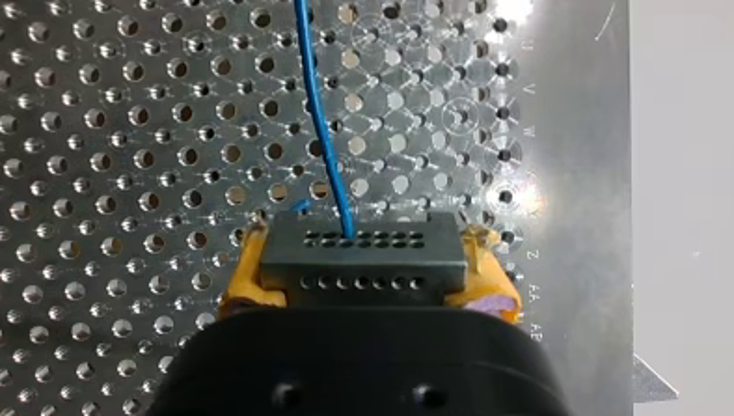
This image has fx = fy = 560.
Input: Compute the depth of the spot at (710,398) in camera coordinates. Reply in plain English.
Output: Relative to the camera, the spot at (710,398) sits at a depth of 31.5 cm.
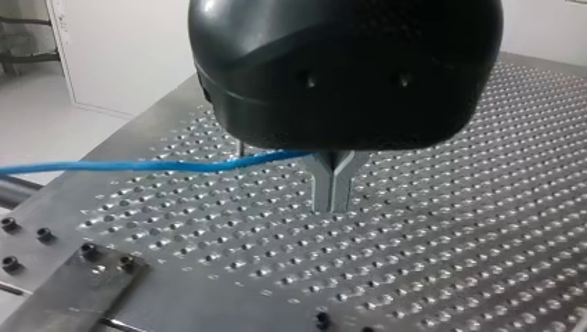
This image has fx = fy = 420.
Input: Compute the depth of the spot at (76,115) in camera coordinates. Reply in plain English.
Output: Relative to the camera, the spot at (76,115) sits at a depth of 172.8 cm.
